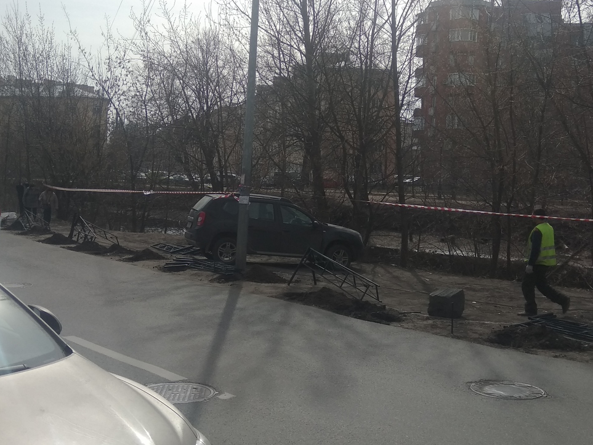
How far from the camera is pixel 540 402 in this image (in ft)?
19.4

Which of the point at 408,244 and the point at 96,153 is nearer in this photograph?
the point at 408,244

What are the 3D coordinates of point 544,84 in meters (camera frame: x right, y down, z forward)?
(5.70, -3.18, 15.45)

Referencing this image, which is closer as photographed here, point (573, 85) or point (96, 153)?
point (573, 85)

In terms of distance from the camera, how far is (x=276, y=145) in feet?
74.3

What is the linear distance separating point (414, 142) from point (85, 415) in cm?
1905

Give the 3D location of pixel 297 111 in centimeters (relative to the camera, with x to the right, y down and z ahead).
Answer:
(4, -340, 2095)

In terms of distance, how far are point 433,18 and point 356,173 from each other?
511 centimetres

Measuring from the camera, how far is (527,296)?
34.0 feet

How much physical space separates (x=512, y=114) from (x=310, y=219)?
5.69 m

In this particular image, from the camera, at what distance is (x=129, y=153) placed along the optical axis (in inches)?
1201

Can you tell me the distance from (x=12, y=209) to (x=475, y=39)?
2795 cm

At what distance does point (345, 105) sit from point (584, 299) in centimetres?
1046

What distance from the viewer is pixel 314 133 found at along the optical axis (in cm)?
2077

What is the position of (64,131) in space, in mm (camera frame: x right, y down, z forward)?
(-11030, -4347, 32962)

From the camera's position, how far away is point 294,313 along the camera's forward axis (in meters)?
10.00

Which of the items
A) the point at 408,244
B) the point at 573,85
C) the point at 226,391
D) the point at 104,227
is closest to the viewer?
the point at 226,391

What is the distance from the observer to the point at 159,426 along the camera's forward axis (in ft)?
9.88

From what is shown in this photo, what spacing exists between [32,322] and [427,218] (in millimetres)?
17975

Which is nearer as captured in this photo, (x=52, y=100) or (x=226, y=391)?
(x=226, y=391)

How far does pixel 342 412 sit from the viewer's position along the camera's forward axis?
5.57 m

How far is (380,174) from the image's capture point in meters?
21.2

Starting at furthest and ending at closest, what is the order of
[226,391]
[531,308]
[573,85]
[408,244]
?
[408,244] > [573,85] > [531,308] > [226,391]
